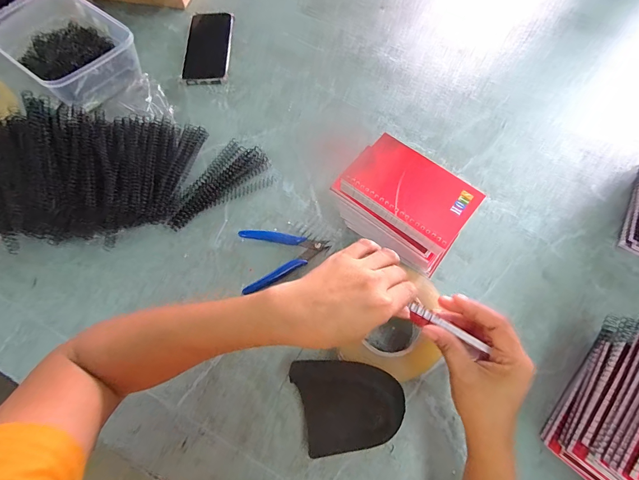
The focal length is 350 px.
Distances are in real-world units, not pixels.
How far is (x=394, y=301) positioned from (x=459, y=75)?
0.502 meters

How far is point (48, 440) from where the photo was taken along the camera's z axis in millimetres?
227

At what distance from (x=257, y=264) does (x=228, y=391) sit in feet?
0.519

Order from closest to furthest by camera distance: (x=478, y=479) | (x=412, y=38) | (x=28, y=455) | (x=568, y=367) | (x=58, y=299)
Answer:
(x=28, y=455) → (x=478, y=479) → (x=568, y=367) → (x=58, y=299) → (x=412, y=38)

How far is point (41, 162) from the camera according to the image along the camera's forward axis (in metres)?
0.438

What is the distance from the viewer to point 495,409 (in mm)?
283

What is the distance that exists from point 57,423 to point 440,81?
66.5 cm

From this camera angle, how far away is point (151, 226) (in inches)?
19.55

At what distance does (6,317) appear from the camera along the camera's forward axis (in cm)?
47.4

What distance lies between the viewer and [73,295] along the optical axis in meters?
0.472

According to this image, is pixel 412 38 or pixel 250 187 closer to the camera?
pixel 250 187

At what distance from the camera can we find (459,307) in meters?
0.312

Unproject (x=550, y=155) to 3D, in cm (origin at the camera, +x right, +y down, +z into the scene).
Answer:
(35.3, -13.0, 53.6)

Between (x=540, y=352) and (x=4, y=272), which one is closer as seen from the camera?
(x=540, y=352)

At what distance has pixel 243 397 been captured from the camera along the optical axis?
0.412m

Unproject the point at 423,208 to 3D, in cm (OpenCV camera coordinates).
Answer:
(10.7, -3.3, 36.2)

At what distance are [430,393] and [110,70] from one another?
0.675 metres

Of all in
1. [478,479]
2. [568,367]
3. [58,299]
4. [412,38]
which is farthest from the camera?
[412,38]

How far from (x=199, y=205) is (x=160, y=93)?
0.229 m

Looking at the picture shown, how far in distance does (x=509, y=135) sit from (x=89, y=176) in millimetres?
612

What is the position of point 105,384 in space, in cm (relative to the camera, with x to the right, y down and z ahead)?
(-18.2, 12.2, 29.7)

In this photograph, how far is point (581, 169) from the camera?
0.528 meters

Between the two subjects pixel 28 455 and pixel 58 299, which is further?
pixel 58 299
